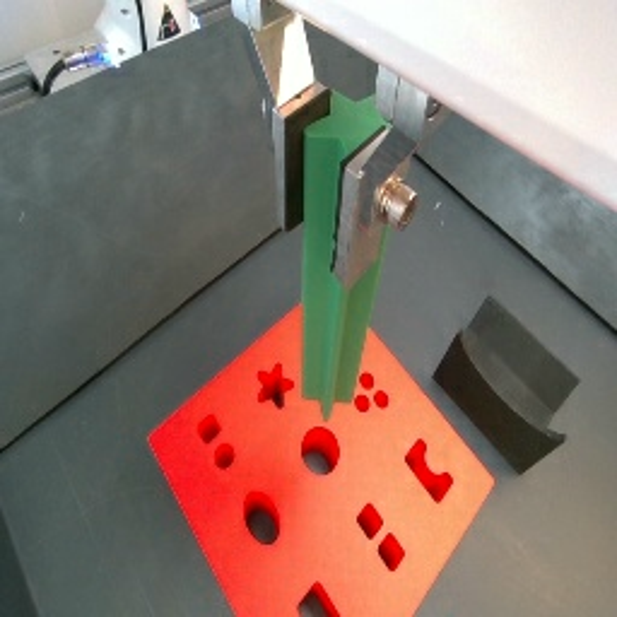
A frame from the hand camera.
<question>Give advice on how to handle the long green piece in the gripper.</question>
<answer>Keep a firm grip on it and line its star-shaped profile up with a matching hole before lowering it gently.</answer>
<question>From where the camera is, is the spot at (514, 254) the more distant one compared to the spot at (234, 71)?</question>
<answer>yes</answer>
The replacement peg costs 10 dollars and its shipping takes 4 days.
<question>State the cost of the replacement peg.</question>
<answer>10 dollars</answer>
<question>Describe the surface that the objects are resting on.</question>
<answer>They are resting on a flat, dark grey surface with grey panels standing around it.</answer>
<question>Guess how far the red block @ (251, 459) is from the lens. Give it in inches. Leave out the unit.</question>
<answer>13.5</answer>
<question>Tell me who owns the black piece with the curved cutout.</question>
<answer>I can't tell from the photo.</answer>
